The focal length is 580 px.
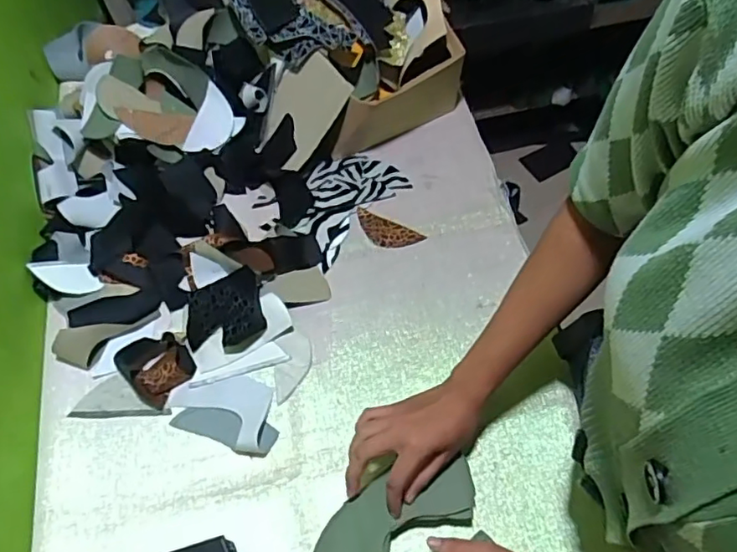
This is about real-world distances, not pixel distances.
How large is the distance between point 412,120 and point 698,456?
0.66m

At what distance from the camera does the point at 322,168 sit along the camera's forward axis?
828 mm

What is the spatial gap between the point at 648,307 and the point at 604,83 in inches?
61.09

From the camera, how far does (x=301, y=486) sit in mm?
599

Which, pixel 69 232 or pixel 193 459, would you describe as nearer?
pixel 193 459

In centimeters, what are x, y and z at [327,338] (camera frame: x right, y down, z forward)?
(-4.8, 7.4, 68.8)

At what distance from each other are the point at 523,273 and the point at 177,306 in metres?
0.42

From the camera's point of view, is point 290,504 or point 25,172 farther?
point 25,172

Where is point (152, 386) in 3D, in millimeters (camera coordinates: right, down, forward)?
(-243, 125, 652)

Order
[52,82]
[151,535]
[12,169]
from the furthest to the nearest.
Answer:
[52,82], [12,169], [151,535]

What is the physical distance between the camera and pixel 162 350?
677mm

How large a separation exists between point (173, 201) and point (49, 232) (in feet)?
0.54

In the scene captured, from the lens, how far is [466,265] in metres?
0.74

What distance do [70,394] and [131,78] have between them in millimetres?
415

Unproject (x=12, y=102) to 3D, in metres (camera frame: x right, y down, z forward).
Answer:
(-0.466, -0.227, 0.758)

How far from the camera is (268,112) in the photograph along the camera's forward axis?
81.6 centimetres

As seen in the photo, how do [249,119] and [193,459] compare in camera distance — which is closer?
[193,459]

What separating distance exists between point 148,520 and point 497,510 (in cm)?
35.6

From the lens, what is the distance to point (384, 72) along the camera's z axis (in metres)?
0.81

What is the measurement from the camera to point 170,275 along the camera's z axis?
72.3 centimetres

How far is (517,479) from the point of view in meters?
0.60

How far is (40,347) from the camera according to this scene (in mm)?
687

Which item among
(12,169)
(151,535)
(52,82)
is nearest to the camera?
(151,535)
